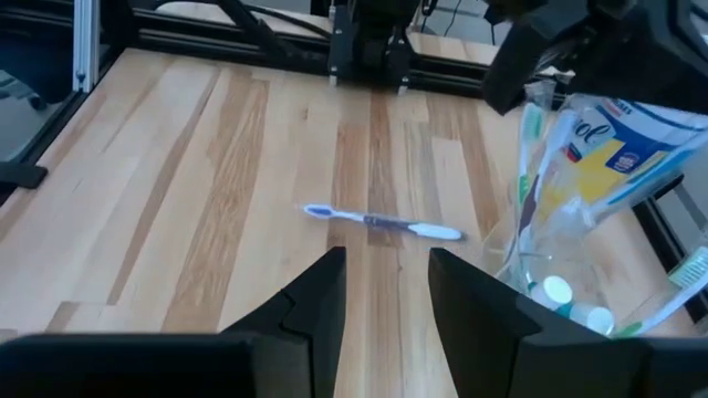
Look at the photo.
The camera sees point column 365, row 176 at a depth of 17 inches.
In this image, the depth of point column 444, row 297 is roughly 3 inches.
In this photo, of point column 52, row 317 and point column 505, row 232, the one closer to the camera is point column 52, row 317.
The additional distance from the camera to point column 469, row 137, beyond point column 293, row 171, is 3 inches.
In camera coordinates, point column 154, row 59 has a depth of 20 inches.
